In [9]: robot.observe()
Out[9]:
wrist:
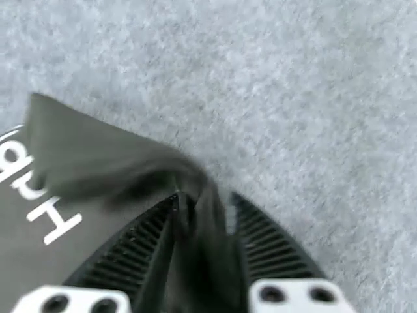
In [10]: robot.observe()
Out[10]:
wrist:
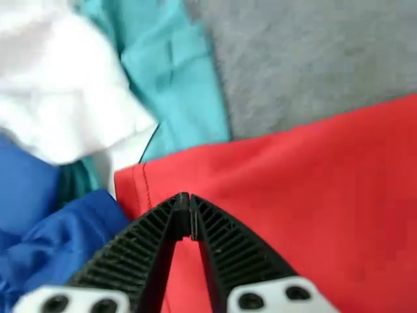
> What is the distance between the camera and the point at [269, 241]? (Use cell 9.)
9.6 cm
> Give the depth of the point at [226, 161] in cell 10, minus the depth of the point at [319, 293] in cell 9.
8.0 cm
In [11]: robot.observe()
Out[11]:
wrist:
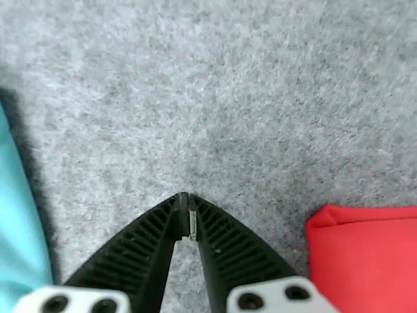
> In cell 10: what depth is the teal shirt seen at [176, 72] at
17.2 cm
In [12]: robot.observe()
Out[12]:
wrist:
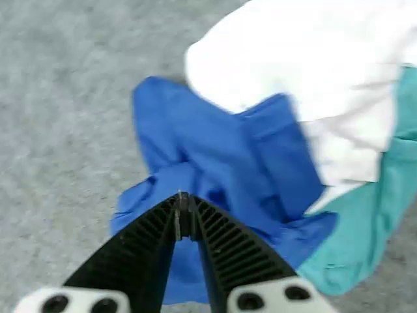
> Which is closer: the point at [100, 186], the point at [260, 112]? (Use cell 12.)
the point at [260, 112]
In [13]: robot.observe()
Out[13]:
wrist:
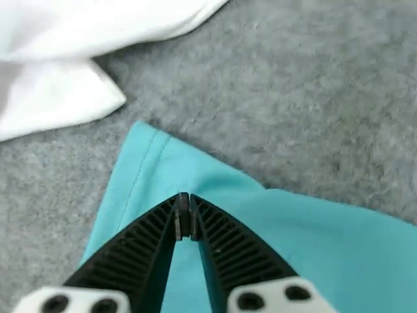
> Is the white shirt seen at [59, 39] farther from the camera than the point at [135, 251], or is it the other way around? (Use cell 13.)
the white shirt seen at [59, 39]
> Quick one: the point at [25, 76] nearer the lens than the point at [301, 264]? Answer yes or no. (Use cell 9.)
no
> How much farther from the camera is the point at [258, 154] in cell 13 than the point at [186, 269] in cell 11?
2.1 cm
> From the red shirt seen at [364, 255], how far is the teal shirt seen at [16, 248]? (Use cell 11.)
15.0 cm
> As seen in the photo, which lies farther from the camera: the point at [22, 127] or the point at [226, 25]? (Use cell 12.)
the point at [22, 127]
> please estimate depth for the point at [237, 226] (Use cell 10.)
10.0 cm
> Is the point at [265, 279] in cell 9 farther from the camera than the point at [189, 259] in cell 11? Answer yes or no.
no
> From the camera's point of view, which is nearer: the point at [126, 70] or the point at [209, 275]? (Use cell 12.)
the point at [209, 275]
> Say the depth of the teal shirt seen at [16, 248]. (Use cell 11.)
12.6 cm
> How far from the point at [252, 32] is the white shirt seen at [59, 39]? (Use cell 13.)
9.2 cm
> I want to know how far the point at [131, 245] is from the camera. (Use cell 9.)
9.6 cm
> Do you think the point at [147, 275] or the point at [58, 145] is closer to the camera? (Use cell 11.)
the point at [147, 275]
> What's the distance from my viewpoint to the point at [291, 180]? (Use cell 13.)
16.3 cm
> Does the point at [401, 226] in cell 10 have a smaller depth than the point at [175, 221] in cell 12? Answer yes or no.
no
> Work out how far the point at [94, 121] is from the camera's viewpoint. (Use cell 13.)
15.3 cm
